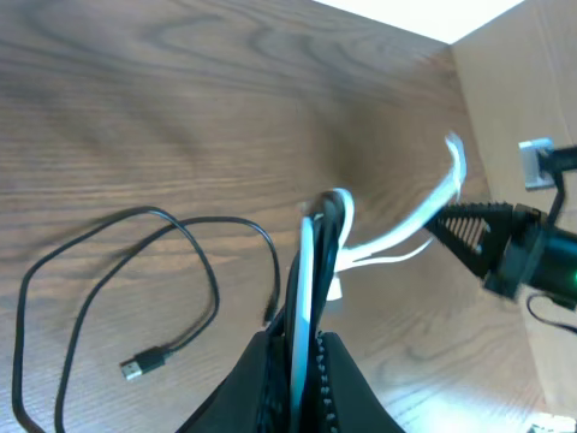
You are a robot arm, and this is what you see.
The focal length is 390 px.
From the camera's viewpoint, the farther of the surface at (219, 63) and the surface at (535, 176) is the surface at (219, 63).
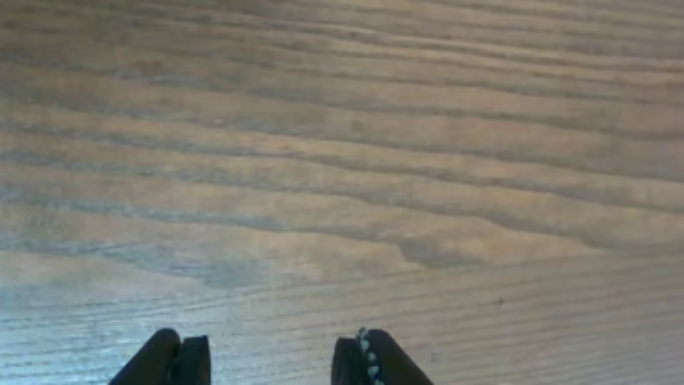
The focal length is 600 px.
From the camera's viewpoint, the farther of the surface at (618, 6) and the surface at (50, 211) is the surface at (618, 6).
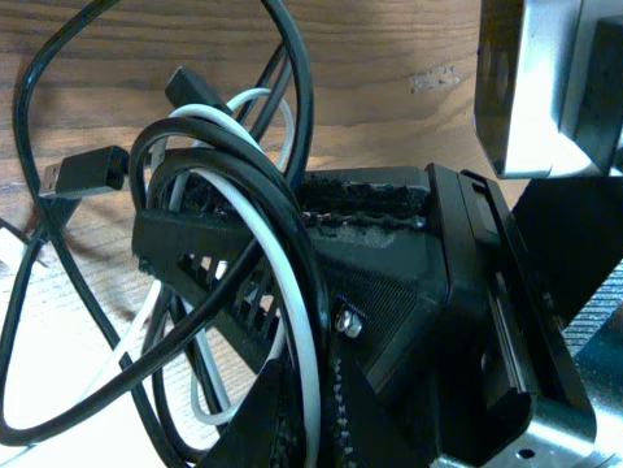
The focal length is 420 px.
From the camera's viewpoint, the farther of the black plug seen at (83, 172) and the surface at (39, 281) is the surface at (39, 281).
